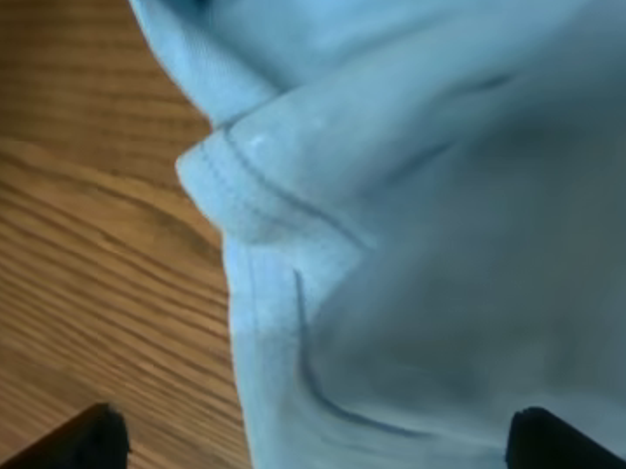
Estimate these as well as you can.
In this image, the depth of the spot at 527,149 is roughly 12.8 centimetres.
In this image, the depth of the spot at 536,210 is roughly 12.9 centimetres.
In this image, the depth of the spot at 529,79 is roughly 12.5 centimetres.
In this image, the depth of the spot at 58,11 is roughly 18.0 centimetres.
